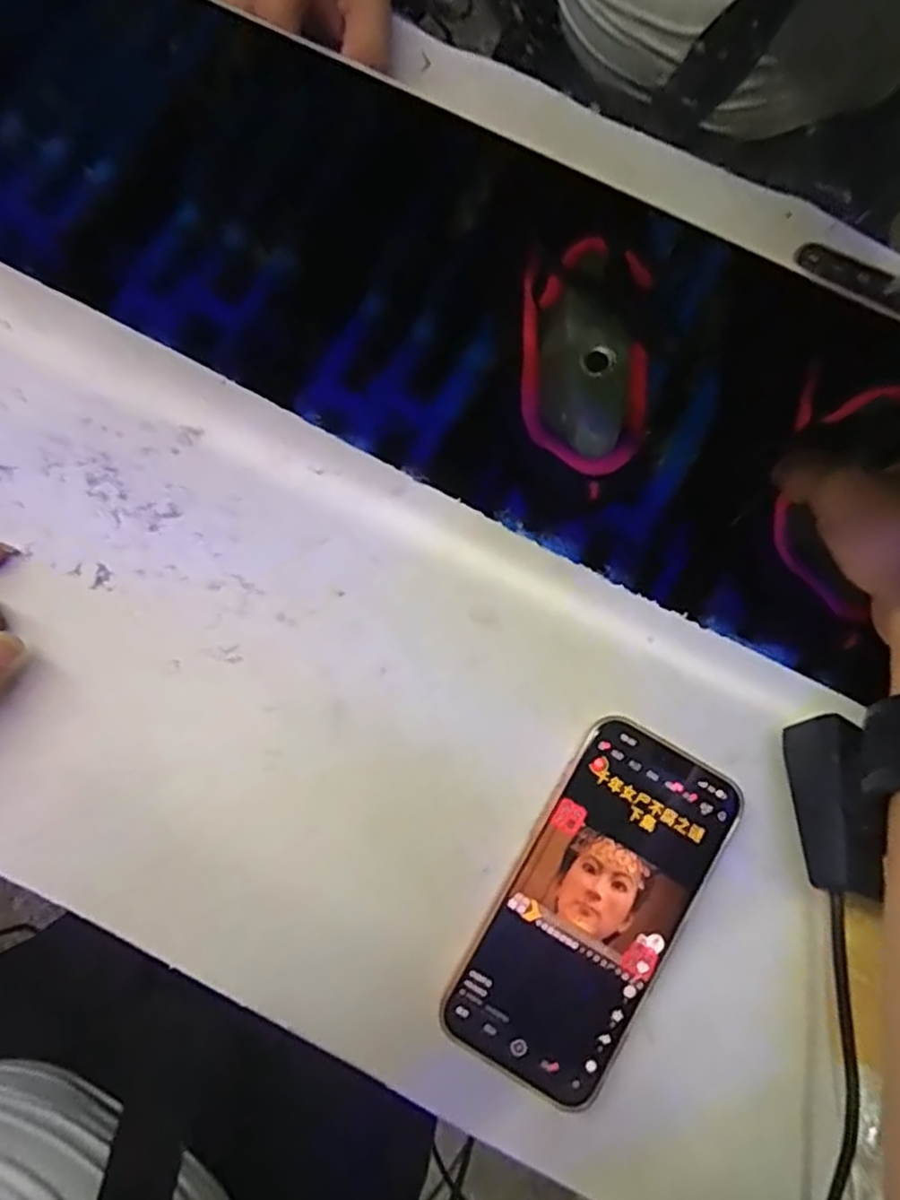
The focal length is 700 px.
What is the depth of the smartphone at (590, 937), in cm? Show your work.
Opposite edges: (680, 752), (507, 1073)
Real span across the line of sight ≈ 16.9 cm
Span in pixels = √((680 − 507)² + (1073 − 752)²) = 365 px
Distance from the camera = focal length × real span ÷ span in pixels = 700 × 16.9 ÷ 365 = 32.4 cm
